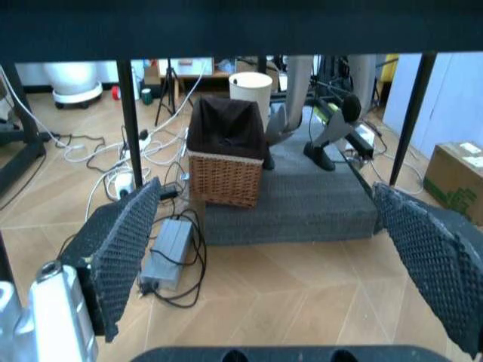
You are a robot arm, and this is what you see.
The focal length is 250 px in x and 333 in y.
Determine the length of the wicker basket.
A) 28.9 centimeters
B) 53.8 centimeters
A
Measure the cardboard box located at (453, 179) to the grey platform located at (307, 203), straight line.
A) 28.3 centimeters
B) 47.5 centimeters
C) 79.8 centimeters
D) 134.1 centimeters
C
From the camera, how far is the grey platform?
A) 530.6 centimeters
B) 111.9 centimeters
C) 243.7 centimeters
B
